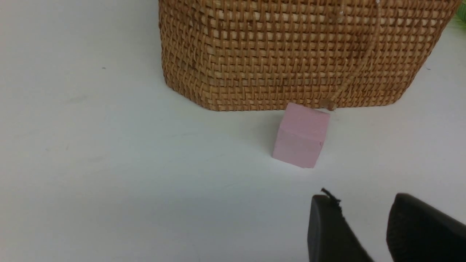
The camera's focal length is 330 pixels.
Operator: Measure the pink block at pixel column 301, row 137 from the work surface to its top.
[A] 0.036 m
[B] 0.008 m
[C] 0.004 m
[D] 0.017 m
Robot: A
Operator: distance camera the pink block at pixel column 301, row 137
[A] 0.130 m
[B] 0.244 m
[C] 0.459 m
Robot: B
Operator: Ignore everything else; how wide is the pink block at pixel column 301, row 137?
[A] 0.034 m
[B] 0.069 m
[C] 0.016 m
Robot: A
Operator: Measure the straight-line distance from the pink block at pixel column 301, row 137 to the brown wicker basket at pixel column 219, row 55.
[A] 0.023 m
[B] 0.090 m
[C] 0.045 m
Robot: B
